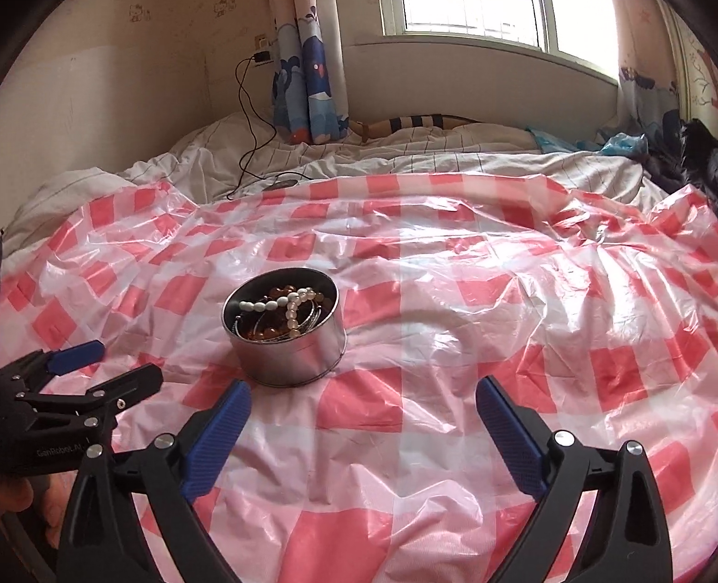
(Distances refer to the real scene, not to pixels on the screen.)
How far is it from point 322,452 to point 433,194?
16.67 inches

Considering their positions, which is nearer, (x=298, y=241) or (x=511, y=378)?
(x=511, y=378)

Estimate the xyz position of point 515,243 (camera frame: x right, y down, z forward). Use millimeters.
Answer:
(211, -67, 339)

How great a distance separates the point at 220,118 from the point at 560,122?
138.1cm

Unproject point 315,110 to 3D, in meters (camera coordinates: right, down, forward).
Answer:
(-0.134, -0.555, 0.738)

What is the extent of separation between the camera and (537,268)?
25.7cm

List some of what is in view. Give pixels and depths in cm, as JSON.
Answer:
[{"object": "tin", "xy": [291, 359], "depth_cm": 19.1}]

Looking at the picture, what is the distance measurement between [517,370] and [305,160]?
77.5 centimetres

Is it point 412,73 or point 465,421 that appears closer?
point 465,421

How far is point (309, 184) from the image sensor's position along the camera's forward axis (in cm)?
53.2

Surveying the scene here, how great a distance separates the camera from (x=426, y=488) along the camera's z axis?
0.13 m

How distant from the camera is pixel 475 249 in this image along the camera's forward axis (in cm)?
33.0

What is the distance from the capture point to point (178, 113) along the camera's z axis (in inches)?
29.84

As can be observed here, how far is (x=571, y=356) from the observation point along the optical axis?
16.9 centimetres

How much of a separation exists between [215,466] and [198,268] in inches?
11.98

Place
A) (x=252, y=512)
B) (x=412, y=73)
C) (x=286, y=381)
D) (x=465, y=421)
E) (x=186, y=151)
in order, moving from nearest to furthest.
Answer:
(x=252, y=512), (x=465, y=421), (x=286, y=381), (x=186, y=151), (x=412, y=73)

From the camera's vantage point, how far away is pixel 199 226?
49.4 centimetres

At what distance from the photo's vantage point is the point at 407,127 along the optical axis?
2.763 ft
